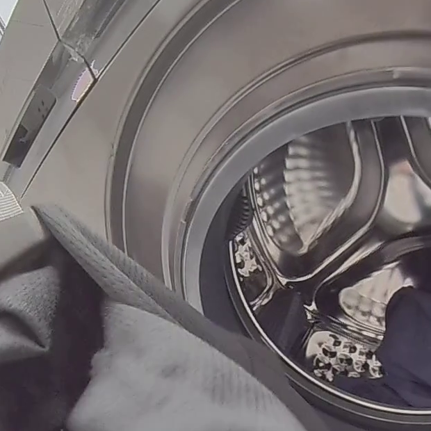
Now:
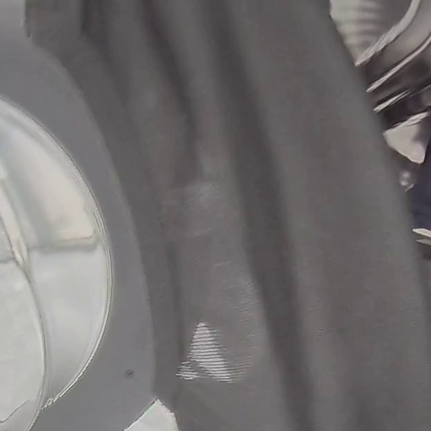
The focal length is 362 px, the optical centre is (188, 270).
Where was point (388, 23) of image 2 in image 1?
[339, 199]
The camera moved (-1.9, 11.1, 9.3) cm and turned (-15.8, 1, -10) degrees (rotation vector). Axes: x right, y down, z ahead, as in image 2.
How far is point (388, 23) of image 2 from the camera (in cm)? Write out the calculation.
Match in image 1: (339, 199)
Lens distortion: too large to triangulate
Depth ≈ 34.5 cm
